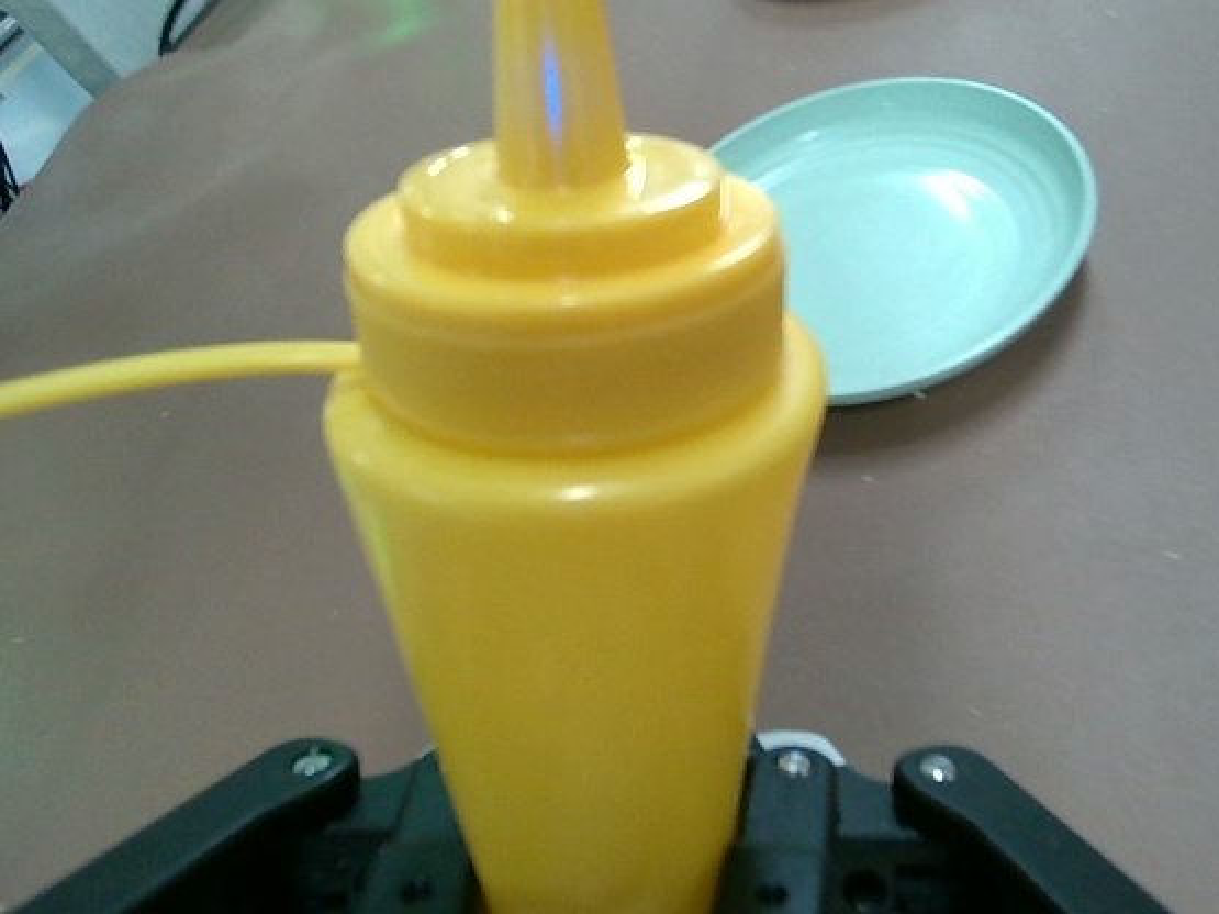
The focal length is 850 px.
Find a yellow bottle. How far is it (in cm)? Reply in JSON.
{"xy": [574, 425], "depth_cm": 6.3}
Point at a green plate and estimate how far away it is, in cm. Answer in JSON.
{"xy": [934, 198], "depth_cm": 39.3}
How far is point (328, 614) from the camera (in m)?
0.36
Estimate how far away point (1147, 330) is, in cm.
32.1
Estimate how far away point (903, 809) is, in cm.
10.4
